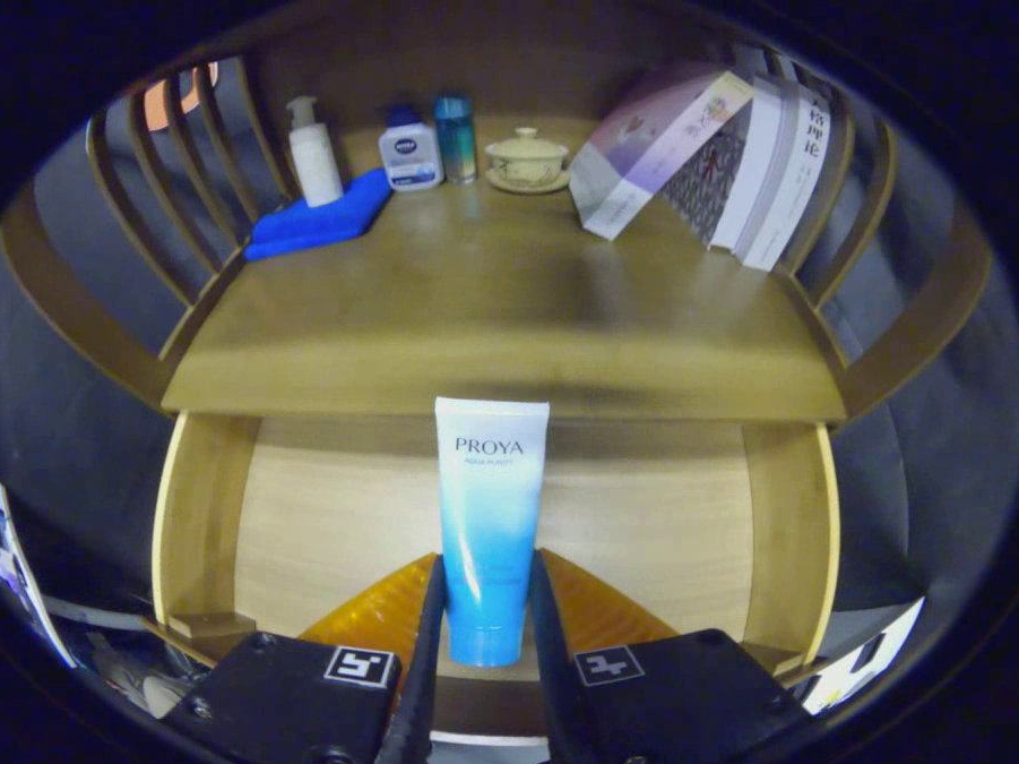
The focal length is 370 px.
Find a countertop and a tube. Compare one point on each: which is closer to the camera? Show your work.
Countertop: pixel (494, 327), depth ≈ 21.9 cm
Tube: pixel (491, 531), depth ≈ 12.0 cm
Comparison: 12.0 < 21.9
Answer: tube
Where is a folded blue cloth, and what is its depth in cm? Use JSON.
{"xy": [319, 221], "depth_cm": 27.0}
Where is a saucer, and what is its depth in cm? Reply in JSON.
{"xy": [528, 188], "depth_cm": 29.7}
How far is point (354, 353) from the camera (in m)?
0.21
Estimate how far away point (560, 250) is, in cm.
25.7
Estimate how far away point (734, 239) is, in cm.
23.6
